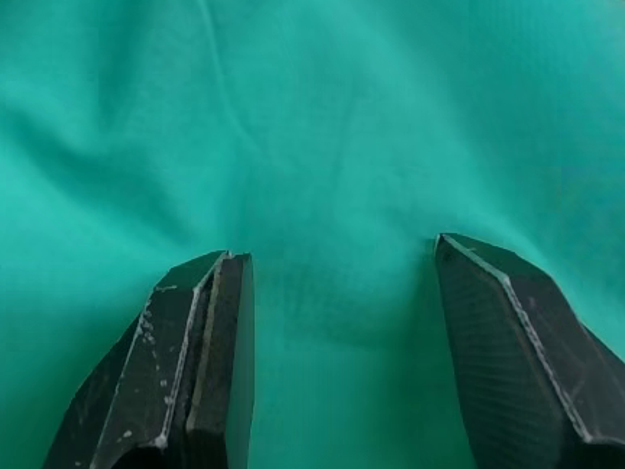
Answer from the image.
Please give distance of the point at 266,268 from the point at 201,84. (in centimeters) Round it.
The distance is about 4cm.
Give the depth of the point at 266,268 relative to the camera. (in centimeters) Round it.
The depth is 10cm.
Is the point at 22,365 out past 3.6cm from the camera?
yep
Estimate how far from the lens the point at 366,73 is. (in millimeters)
Depth: 108mm.
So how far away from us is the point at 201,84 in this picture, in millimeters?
I'd estimate 104mm.
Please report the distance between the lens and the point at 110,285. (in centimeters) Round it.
About 9cm.
